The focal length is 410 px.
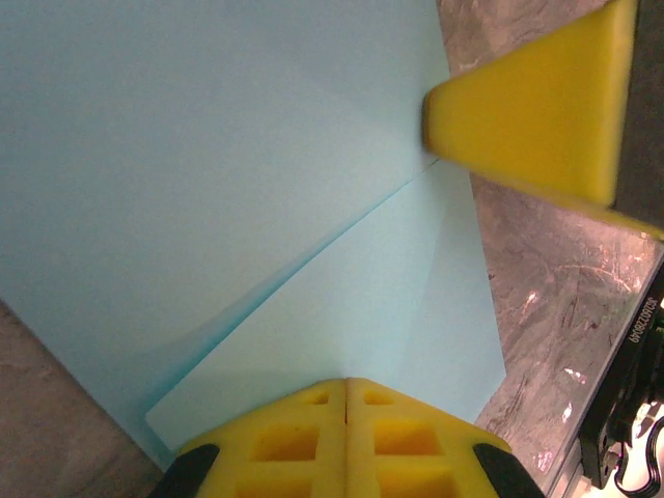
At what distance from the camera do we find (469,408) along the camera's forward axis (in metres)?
0.140

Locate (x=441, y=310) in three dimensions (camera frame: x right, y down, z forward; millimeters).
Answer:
(30, 17, 117)

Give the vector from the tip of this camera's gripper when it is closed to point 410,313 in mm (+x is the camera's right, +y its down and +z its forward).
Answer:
(18, -18, 14)

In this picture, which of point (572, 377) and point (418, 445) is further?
point (572, 377)

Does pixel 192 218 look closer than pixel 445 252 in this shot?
Yes

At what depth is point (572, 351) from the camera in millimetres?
203

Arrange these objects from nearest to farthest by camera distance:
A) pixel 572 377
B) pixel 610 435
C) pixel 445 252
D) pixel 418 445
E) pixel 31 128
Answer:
pixel 31 128, pixel 418 445, pixel 445 252, pixel 572 377, pixel 610 435

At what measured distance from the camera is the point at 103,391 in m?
0.060

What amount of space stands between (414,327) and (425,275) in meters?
0.014

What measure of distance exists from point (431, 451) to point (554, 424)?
0.176m

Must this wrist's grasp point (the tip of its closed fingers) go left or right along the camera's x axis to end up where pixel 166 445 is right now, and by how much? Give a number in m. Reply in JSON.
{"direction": "left", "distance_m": 0.030}

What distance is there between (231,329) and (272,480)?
0.026 meters

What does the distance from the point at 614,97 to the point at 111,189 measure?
0.081 metres

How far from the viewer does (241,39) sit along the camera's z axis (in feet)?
0.211

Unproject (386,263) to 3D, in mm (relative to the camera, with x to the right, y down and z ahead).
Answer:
(12, 3, 97)

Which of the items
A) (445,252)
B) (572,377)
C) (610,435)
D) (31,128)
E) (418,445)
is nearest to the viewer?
(31,128)

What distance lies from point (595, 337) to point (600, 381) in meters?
0.046

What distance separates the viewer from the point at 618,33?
6.6 centimetres

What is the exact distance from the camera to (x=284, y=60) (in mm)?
70

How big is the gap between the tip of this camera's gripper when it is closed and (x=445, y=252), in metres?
0.049

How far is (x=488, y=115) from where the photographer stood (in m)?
0.082

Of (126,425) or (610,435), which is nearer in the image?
(126,425)

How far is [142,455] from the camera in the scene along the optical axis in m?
0.066

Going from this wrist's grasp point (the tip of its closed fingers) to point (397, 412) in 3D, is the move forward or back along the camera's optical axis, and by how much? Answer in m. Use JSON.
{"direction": "back", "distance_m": 0.020}

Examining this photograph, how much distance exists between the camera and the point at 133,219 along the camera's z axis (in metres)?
0.059

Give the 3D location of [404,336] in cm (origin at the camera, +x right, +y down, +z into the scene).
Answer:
(1.8, 2.3, 10.7)

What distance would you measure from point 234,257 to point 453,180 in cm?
6.5
